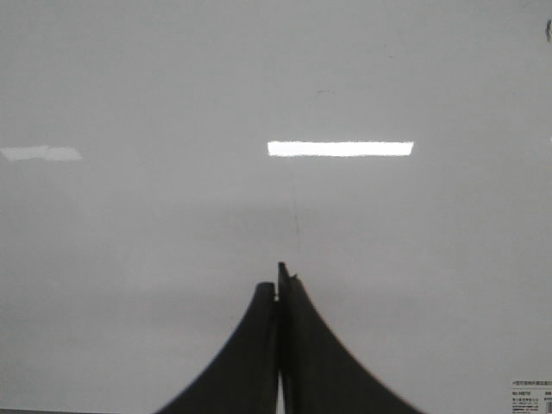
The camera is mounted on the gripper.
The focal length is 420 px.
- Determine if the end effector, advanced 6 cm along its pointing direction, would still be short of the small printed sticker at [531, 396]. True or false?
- True
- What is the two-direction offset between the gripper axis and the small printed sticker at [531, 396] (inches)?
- To line the gripper up with the small printed sticker at [531, 396] in its own frame, it should move 7.4 in to the right and 7.0 in down.
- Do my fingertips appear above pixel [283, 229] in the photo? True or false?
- False.
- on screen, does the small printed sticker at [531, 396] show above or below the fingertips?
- The small printed sticker at [531, 396] appears below the fingertips in the image.
